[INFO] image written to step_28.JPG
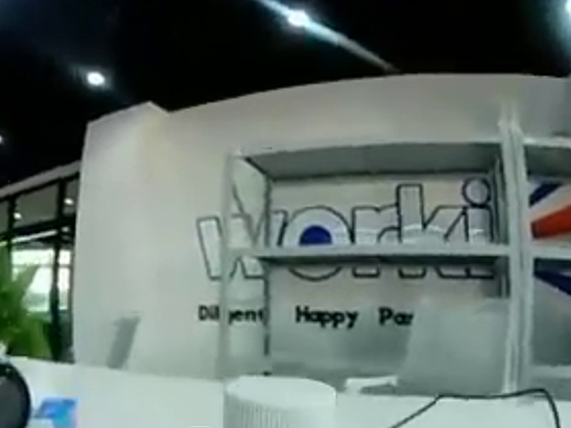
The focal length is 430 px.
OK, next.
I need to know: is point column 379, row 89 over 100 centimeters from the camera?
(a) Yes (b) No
a
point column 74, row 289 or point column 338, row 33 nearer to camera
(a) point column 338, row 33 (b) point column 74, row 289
a
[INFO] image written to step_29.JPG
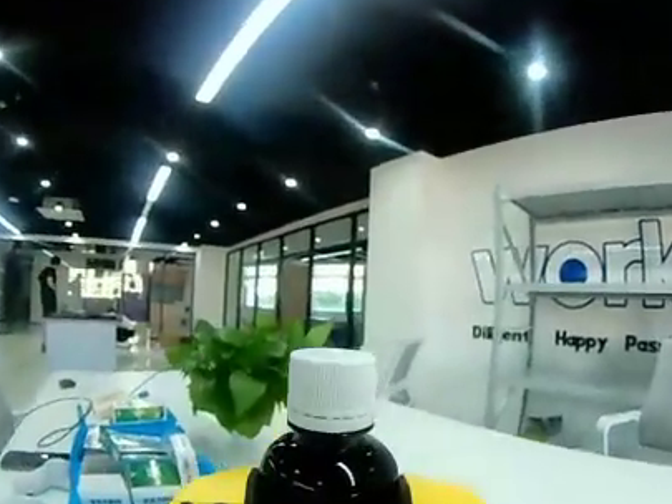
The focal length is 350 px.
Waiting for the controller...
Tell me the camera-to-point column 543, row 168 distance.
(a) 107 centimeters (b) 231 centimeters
b
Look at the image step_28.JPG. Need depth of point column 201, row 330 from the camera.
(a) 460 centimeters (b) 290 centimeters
b
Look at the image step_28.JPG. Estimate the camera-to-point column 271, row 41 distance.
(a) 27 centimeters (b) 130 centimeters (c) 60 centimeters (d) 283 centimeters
d
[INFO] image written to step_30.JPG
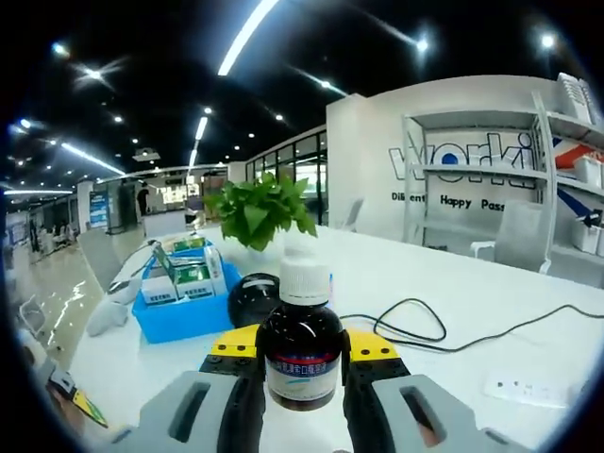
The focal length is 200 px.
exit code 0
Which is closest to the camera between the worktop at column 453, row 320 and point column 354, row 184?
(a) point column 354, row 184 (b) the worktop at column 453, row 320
b
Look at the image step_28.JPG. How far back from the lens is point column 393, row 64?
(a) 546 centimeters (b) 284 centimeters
b
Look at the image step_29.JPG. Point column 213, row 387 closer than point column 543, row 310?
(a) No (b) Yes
b
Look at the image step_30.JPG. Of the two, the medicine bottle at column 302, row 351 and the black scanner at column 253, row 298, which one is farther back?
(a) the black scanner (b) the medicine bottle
a
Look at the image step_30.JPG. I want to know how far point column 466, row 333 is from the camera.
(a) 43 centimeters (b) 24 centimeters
b
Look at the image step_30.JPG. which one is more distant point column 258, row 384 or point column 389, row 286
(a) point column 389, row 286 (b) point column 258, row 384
a
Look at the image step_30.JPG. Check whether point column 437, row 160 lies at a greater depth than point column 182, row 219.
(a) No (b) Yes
a
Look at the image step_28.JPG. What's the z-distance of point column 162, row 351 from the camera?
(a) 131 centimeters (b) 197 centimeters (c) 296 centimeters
c
